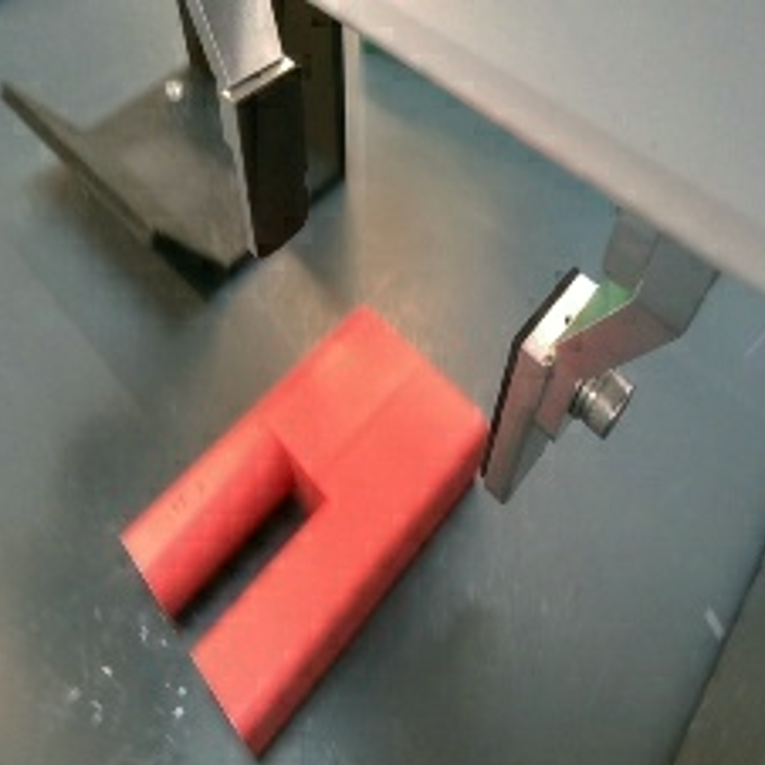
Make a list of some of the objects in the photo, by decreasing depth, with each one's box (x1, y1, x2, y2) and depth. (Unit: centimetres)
- black metal bracket: [3, 0, 345, 271], 26.0 cm
- red U-shaped block: [122, 308, 487, 755], 16.5 cm

